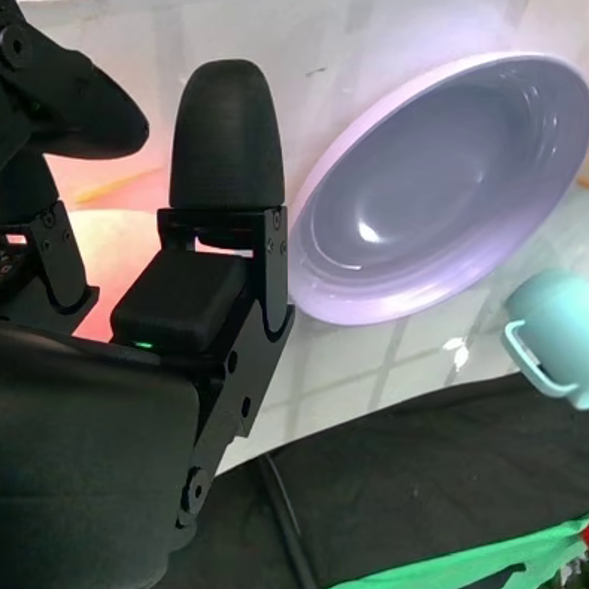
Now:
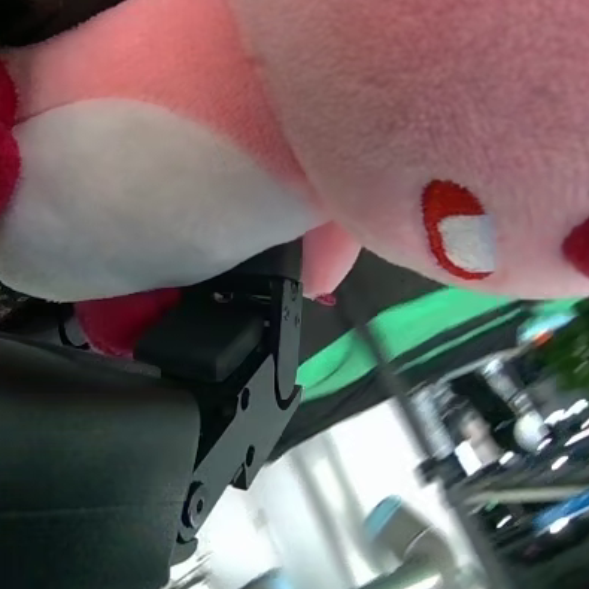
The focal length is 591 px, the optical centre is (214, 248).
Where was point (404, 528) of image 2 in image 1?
out of view
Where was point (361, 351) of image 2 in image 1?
out of view
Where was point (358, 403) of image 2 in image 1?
out of view
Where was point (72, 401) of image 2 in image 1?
on the gripper
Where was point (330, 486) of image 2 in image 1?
out of view
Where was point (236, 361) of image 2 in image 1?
on the gripper
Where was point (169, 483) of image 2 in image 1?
on the gripper
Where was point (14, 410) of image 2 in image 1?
on the gripper
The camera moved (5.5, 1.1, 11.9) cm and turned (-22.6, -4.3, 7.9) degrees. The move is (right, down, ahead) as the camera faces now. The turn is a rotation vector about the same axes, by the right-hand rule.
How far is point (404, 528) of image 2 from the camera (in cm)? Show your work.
Match in image 1: out of view, so can't triangulate
Estimated depth ≈ 114.4 cm
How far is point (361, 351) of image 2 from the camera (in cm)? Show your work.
Match in image 1: out of view, so can't triangulate
Estimated depth ≈ 70.7 cm
